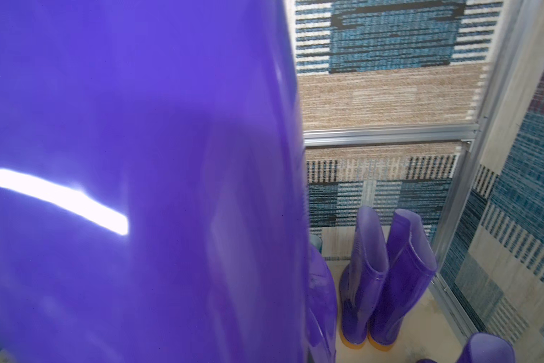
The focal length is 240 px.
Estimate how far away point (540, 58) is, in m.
0.437
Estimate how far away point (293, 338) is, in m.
0.063
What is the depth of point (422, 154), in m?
0.626
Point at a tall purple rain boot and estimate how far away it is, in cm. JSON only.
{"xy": [365, 274], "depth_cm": 39.6}
